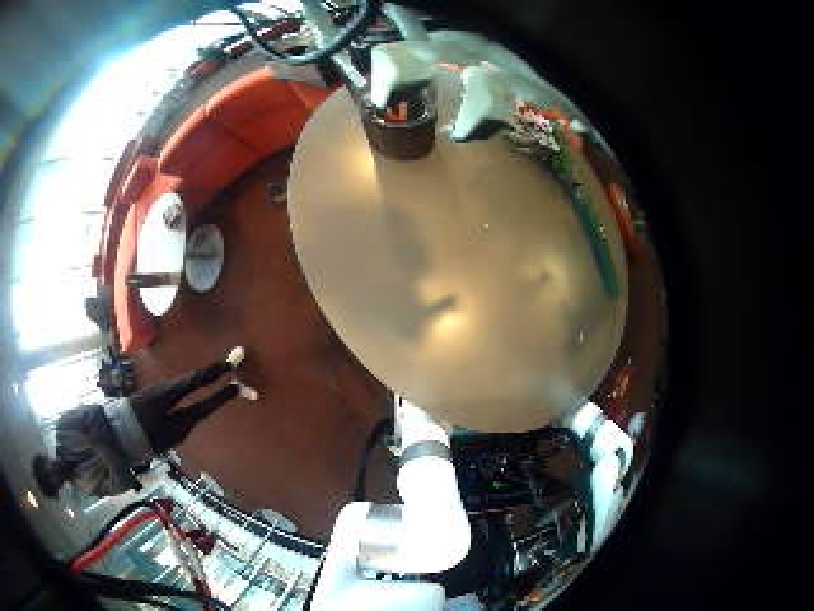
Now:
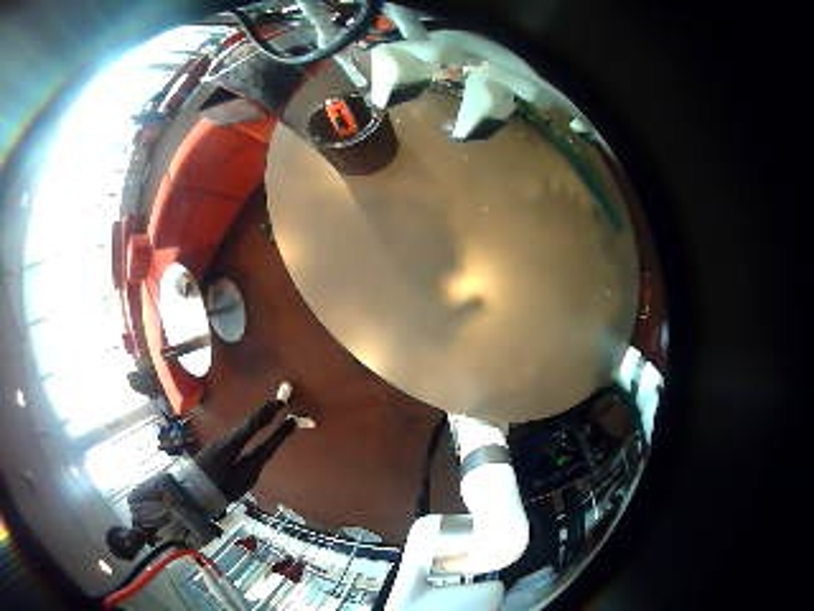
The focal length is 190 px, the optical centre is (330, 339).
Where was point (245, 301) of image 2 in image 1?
[225, 255]
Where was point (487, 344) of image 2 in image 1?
[451, 346]
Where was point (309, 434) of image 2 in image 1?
[249, 404]
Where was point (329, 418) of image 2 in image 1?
[272, 394]
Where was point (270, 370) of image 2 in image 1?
[228, 331]
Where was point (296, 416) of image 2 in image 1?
[241, 383]
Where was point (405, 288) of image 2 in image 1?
[393, 270]
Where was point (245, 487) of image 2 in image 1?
[173, 443]
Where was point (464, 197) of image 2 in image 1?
[472, 212]
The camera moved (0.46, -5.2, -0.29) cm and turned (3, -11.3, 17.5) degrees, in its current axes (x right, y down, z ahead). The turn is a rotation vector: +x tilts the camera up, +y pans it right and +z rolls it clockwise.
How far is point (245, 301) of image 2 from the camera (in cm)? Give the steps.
In image 1: (225, 255)
Lens distortion: too large to triangulate
Estimated depth ~ 149.0 cm
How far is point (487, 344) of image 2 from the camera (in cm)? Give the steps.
In image 1: (451, 346)
Lens distortion: too large to triangulate
Estimated depth ~ 23.8 cm
